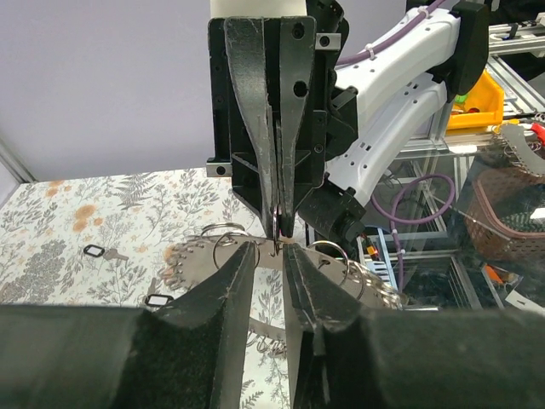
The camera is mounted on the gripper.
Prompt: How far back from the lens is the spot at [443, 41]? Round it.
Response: 39 cm

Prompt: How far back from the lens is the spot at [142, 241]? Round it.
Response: 64 cm

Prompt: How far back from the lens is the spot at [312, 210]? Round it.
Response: 47 cm

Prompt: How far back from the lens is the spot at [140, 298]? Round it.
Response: 55 cm

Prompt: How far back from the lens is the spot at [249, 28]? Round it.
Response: 18 cm

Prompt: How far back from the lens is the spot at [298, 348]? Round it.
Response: 7 cm

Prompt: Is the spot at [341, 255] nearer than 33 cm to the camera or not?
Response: no

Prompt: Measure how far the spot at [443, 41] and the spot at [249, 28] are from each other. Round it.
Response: 32 cm

